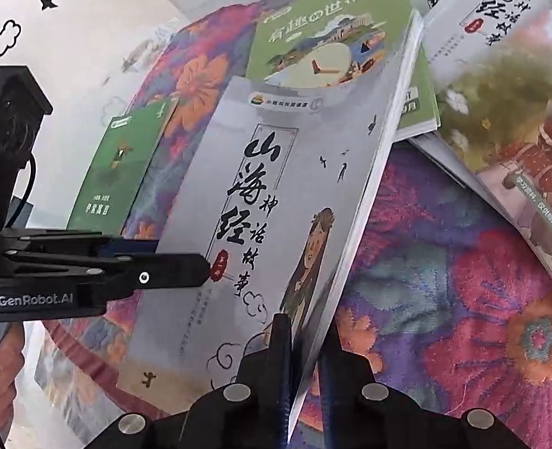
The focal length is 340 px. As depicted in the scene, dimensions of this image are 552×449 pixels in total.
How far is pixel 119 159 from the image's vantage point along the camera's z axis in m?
0.394

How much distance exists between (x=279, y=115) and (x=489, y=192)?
0.131 m

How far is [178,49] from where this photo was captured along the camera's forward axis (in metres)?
0.443

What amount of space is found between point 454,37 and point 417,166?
0.098m

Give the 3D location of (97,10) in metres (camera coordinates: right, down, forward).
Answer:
(-0.918, -1.084, 1.299)

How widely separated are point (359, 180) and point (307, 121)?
0.079m

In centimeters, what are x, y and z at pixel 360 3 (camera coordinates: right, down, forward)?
(6.8, -19.1, 24.0)

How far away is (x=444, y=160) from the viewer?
0.165 m

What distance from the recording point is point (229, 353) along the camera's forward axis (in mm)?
167

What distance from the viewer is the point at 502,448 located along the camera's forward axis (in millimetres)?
48

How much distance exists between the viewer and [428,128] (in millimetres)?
161

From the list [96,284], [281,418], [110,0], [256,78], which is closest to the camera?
[281,418]

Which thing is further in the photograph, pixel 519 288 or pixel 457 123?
pixel 457 123

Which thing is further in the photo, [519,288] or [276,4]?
[276,4]

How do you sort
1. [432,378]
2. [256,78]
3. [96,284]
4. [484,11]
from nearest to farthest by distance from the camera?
1. [96,284]
2. [432,378]
3. [484,11]
4. [256,78]

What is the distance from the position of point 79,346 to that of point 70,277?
0.232 metres

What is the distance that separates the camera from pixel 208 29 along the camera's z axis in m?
0.424

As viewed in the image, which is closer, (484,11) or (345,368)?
(345,368)

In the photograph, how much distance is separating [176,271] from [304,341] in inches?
3.38

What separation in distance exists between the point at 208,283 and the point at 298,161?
0.084 meters

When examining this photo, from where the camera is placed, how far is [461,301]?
5.85 inches

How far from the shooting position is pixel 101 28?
1347 millimetres

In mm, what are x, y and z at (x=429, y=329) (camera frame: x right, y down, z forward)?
(77, 53, 153)
